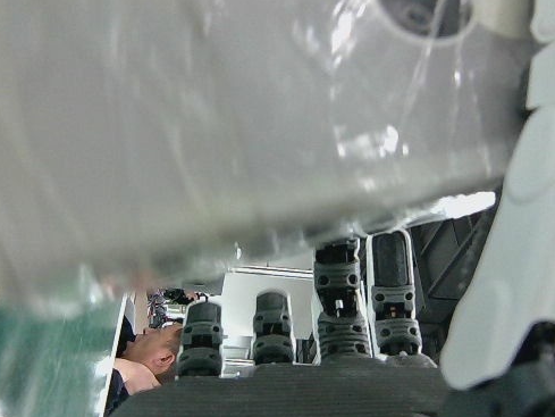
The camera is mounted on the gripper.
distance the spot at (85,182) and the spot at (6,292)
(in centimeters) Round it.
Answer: 6 cm.
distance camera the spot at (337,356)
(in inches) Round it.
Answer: 7 in.
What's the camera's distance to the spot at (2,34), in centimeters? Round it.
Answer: 11 cm.
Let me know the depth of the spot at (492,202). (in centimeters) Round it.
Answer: 11 cm.
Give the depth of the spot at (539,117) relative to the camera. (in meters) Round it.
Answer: 0.09 m.
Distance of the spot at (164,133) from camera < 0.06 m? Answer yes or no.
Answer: No.
